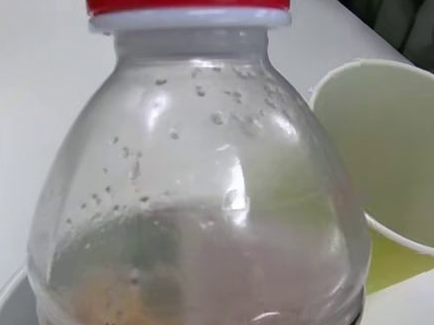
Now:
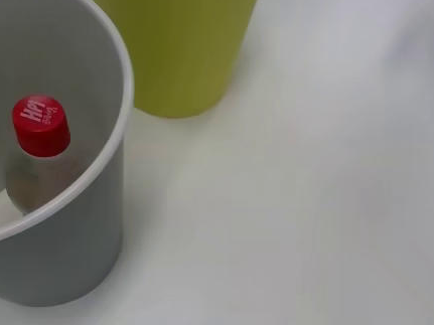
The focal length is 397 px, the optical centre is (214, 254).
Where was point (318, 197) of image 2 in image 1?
out of view
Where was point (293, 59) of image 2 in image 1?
[428, 290]
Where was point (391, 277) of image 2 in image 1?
out of view
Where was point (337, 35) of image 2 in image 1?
out of view
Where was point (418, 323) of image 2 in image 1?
out of view
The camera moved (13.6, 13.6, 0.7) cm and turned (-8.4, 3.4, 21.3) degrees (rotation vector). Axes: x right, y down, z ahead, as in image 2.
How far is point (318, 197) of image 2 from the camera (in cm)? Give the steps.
In image 1: out of view, so can't triangulate
Depth ≈ 47.3 cm
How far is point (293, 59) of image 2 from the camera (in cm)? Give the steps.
In image 1: (428, 290)
Lens distortion: small
With the camera's turn undone = (428, 290) rotated by (8.4, -3.4, -21.3) degrees = (389, 158)
Parallax in y = 158 - 59 = 99 px
Pixels from centre = 158 - 254 = -96 px
Depth = (focal length · move down - pixels from centre · move ahead) / parallax = (397 · 13.6 - (-96) · 0.7) / 99 = (5399.2 - (-67.2)) / 99 = 5466.4 / 99 = 55.2 cm
